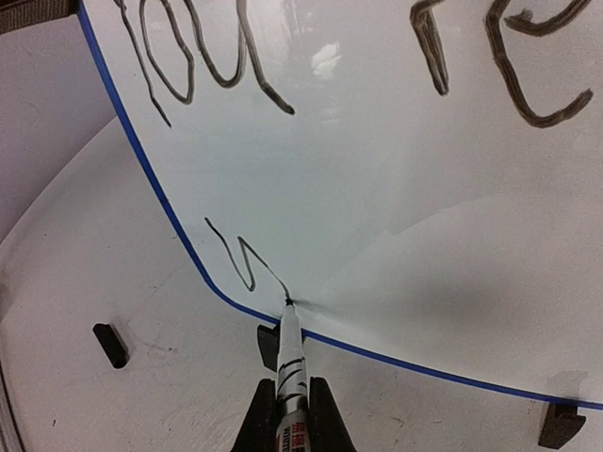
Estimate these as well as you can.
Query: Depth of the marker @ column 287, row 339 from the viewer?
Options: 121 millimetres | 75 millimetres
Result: 121 millimetres
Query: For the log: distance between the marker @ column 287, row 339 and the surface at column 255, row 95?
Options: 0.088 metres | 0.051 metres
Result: 0.088 metres
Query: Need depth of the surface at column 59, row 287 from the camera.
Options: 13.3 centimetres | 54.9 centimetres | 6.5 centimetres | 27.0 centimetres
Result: 27.0 centimetres
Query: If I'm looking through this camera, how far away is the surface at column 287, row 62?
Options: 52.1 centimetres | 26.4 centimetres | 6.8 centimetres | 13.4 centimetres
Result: 6.8 centimetres
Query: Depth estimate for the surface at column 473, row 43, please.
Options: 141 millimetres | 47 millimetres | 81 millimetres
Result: 47 millimetres
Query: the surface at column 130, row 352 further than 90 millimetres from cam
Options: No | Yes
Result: Yes
